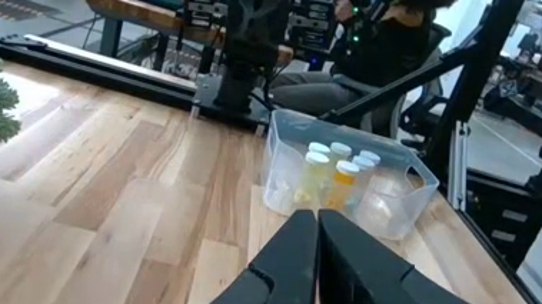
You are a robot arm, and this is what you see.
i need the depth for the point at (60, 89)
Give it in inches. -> 26.6
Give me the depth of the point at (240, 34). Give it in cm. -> 64.7
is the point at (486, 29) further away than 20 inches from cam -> Yes
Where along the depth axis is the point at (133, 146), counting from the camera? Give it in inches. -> 22.5
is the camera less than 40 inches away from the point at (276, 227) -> Yes
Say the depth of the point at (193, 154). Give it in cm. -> 60.1
